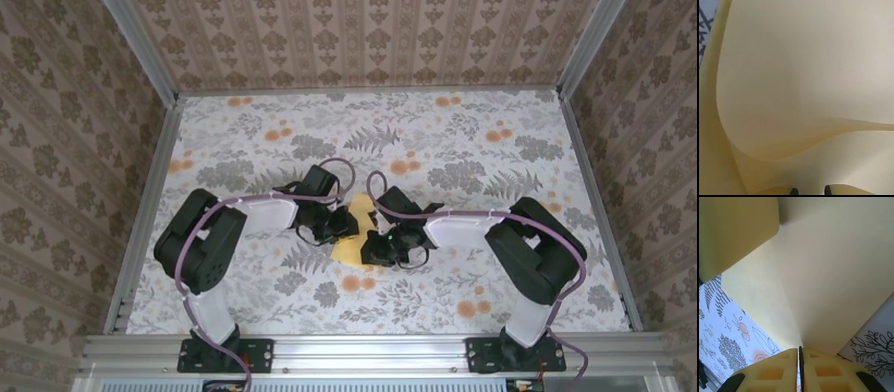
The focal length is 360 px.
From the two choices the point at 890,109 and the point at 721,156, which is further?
the point at 890,109

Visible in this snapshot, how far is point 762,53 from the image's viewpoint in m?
0.073

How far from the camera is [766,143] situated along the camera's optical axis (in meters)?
0.083

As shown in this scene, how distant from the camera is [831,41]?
0.270 feet

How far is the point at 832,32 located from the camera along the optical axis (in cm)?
8.1

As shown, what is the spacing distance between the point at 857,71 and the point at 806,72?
0.66 inches

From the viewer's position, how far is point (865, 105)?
99 mm

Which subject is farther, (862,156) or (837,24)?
(862,156)

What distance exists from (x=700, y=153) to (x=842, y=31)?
4.1 cm

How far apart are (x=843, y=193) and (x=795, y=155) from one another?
0.049 feet

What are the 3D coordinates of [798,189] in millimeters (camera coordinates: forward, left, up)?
(97, -1, -24)

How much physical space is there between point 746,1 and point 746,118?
0.083 feet

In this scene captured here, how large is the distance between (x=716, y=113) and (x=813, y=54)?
25mm

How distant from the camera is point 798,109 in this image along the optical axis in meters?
0.085

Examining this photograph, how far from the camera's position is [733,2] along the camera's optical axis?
64 millimetres

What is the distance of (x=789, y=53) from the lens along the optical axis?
0.251 ft

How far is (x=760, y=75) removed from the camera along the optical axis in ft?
0.244

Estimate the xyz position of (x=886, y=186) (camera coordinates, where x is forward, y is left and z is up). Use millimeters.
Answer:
(123, -30, -30)

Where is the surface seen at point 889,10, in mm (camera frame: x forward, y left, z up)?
(89, -24, 22)
